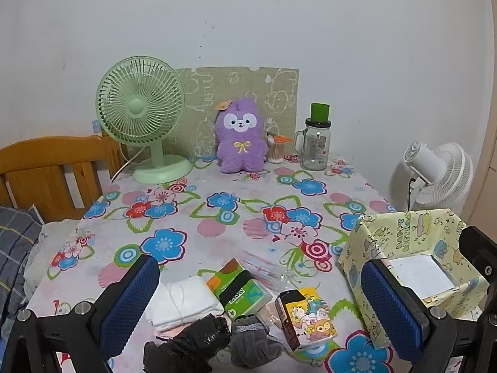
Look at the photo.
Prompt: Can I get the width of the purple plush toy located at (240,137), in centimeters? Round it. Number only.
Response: 14

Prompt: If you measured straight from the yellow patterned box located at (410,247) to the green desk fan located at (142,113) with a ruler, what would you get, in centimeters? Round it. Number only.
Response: 58

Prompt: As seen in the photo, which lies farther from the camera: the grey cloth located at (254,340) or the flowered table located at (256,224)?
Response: flowered table

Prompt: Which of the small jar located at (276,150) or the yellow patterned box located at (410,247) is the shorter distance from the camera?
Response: yellow patterned box

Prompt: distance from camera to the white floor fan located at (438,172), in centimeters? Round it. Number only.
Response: 69

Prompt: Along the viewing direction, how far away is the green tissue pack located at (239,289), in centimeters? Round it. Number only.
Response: 27

